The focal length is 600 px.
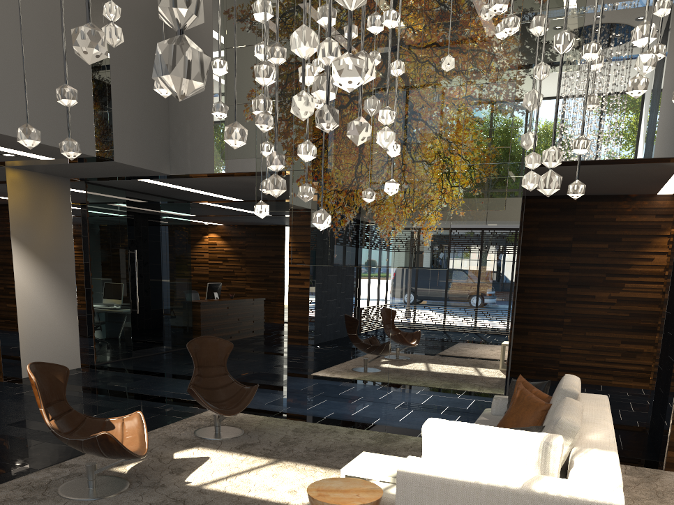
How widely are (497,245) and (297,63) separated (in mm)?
2857

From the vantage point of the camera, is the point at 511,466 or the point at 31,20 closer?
the point at 511,466

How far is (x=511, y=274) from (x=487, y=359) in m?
0.99

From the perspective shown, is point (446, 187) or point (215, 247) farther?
point (215, 247)

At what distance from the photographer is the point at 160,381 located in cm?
831

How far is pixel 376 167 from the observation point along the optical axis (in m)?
6.51

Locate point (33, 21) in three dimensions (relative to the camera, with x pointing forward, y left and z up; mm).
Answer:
(6672, 3010, 2218)

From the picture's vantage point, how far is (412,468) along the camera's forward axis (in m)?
2.80

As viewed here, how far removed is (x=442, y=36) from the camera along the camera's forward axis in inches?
248

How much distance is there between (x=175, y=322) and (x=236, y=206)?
2.80 metres

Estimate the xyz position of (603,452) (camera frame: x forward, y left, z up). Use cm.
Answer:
(316, -147, -108)

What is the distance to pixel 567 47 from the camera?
1.15 m

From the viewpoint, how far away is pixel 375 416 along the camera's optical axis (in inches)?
260

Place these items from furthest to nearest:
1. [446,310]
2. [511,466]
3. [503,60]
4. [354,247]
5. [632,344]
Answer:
[632,344], [446,310], [354,247], [503,60], [511,466]

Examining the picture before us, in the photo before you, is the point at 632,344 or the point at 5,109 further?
the point at 632,344

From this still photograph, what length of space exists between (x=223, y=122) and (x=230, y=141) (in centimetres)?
645

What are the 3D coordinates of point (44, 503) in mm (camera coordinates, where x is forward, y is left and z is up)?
(3793, 1987, -1665)

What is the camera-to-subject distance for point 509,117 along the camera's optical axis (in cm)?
603

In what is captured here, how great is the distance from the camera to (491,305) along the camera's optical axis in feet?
22.6

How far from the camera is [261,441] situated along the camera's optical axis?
545cm

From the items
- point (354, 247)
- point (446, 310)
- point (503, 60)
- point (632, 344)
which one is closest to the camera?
point (503, 60)

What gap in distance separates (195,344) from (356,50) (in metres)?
3.33

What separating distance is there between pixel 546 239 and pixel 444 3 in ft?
14.4
